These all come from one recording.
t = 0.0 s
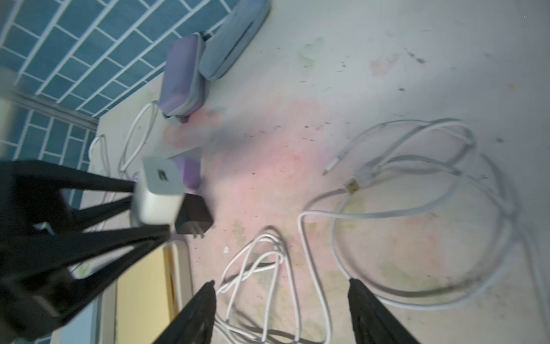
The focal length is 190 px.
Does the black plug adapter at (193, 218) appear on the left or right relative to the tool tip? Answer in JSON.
{"estimate": "left"}
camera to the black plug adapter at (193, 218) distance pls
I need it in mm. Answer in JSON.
{"estimate_mm": 265}
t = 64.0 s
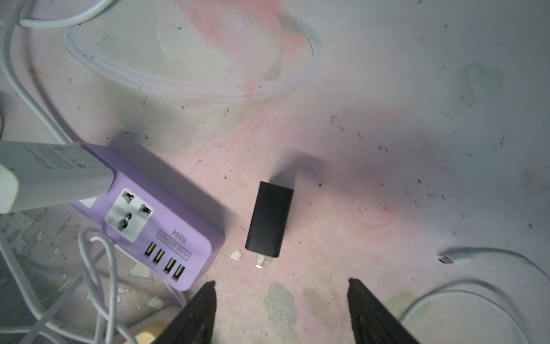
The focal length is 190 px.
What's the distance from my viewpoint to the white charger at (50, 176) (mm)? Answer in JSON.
{"estimate_mm": 126}
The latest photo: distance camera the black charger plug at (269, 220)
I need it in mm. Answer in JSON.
{"estimate_mm": 151}
